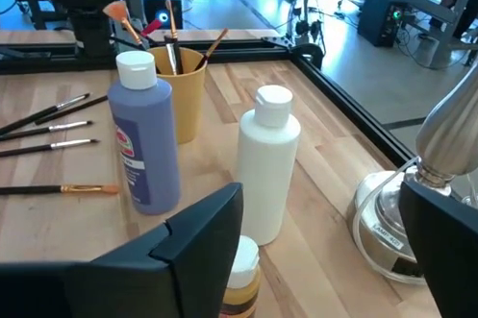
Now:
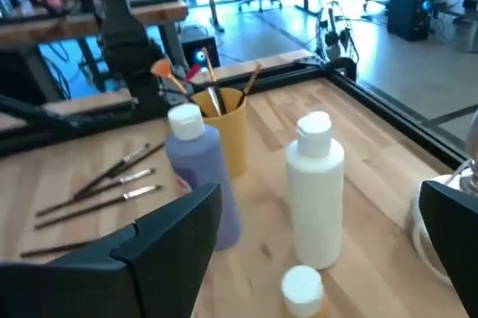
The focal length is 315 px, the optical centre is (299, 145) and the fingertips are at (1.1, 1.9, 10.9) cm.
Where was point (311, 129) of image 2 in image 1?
[271, 98]
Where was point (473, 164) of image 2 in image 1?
[419, 162]
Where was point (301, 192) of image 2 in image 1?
[251, 162]
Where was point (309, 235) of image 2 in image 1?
[254, 208]
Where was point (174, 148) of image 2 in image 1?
[119, 97]
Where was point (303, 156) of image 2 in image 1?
[259, 125]
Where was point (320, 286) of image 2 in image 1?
[257, 257]
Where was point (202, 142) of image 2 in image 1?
[152, 95]
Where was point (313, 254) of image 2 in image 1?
[254, 227]
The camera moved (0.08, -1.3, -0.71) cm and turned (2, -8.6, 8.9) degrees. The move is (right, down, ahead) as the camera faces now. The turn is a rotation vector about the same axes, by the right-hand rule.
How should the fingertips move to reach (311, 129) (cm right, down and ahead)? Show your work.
Match in image 1: (271, 98)
Lens distortion: small
Without the rotation = (271, 98) rotated by (-2, 8.6, -8.9) degrees = (312, 111)
Disparity in y = 111 − 129 = -18 px
Pixels from centre = 111 − 145 = -34 px
Depth = (focal length × move down − pixels from centre × move ahead) ÷ disparity = (315 × (-1.3) − (-34) × (-0.71)) ÷ (-18) = (-409.5 − 24.14) ÷ (-18) = -433.64 ÷ (-18) = 24.1 cm
Right of the camera = (x − centre x) × depth ÷ focal length = (311 − 299) × 24.1 ÷ 315 = 0.9 cm
Down from the camera = (y − centre y) × depth ÷ focal length = (129 − 145) × 24.1 ÷ 315 = -1.2 cm
Offset = (right, down, depth) − fingertips = (0.9, -1.2, 24.1) − (1.1, 1.9, 10.9) = (-0.2, -3.1, 13.2) cm
Between the fingers? no
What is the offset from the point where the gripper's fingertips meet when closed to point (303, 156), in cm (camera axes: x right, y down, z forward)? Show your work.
Match in image 1: (259, 125)
Lens distortion: small
Without the rotation = (259, 125) rotated by (-2, 8.6, -8.9) degrees = (305, 139)
Disparity in y = 139 − 156 = -17 px
Pixels from centre = 139 − 145 = -6 px
Depth = (focal length × move down − pixels from centre × move ahead) ÷ disparity = (315 × (-1.3) − (-6) × (-0.71)) ÷ (-17) = (-409.5 − 4.26) ÷ (-17) = -413.76 ÷ (-17) = 24.3 cm
Right of the camera = (x − centre x) × depth ÷ focal length = (303 − 299) × 24.3 ÷ 315 = 0.3 cm
Down from the camera = (y − centre y) × depth ÷ focal length = (156 − 145) × 24.3 ÷ 315 = 0.8 cm
Offset = (right, down, depth) − fingertips = (0.3, 0.8, 24.3) − (1.1, 1.9, 10.9) = (-0.8, -1.1, 13.4) cm
Between the fingers? no
